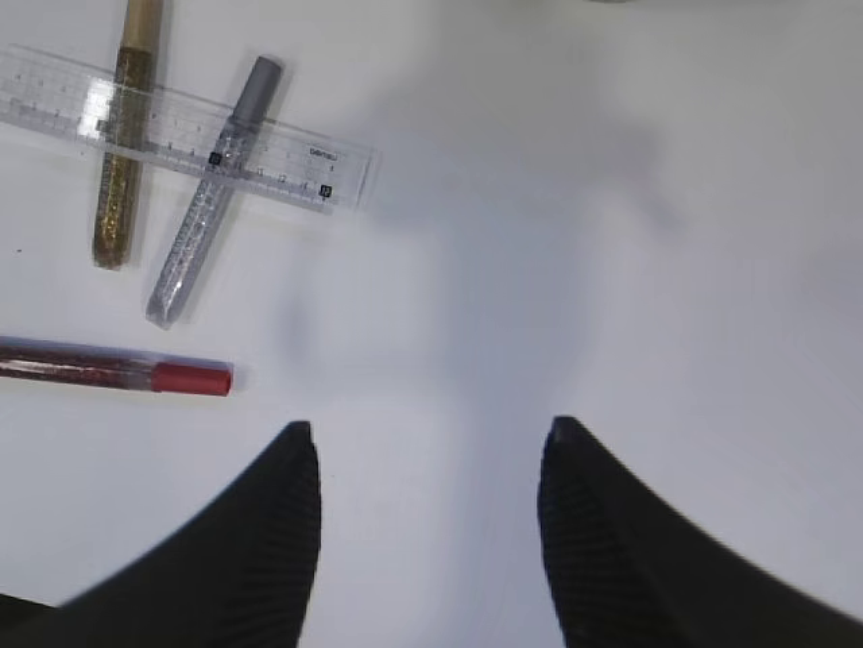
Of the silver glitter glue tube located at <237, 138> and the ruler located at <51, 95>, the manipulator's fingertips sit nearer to the silver glitter glue tube.
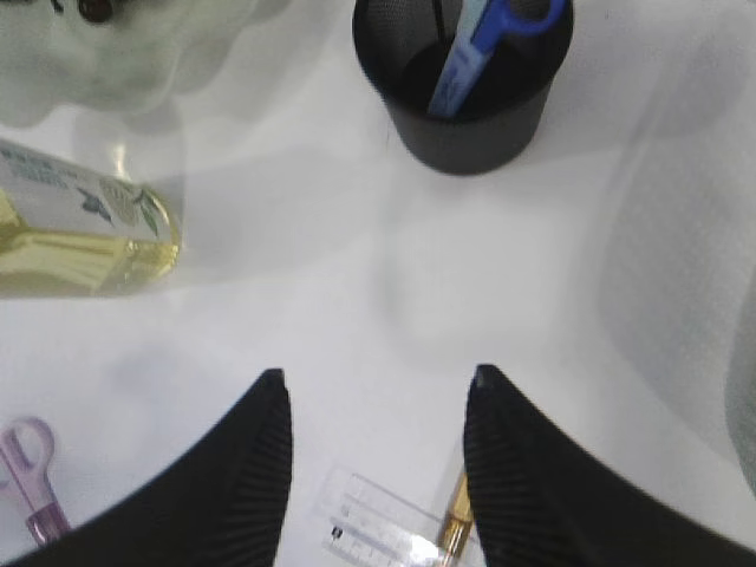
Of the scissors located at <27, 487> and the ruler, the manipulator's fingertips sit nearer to the ruler.
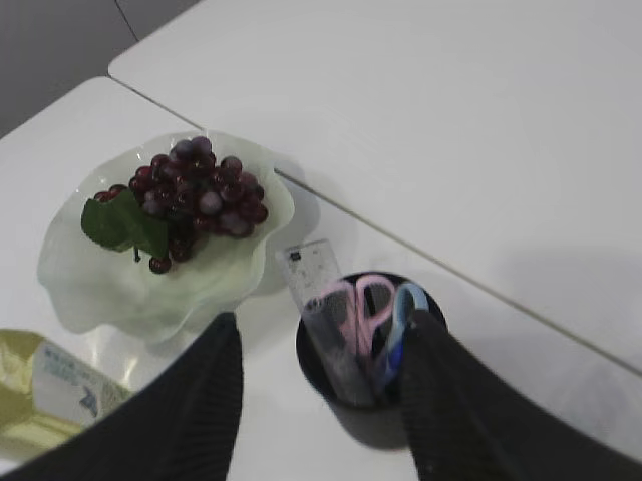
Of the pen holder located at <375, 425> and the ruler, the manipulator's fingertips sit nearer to the ruler.
